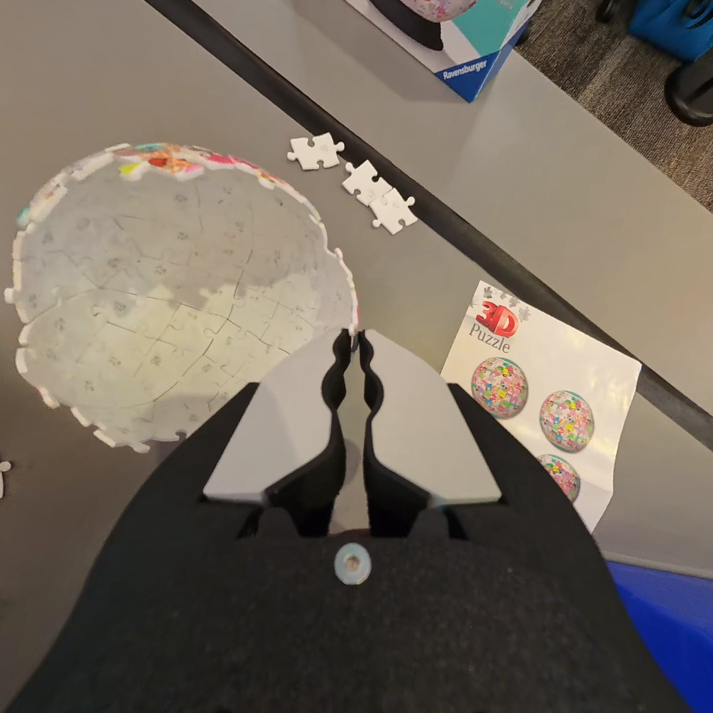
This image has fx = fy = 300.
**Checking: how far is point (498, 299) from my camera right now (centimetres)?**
23.2 centimetres

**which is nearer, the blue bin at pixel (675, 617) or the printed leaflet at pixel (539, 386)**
The blue bin

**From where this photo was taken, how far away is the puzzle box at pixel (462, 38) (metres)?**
0.214 metres

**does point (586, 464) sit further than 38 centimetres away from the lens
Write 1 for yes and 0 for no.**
0

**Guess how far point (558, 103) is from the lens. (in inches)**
10.1 inches

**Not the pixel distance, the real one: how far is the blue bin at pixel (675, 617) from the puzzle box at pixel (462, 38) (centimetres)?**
36.9 centimetres

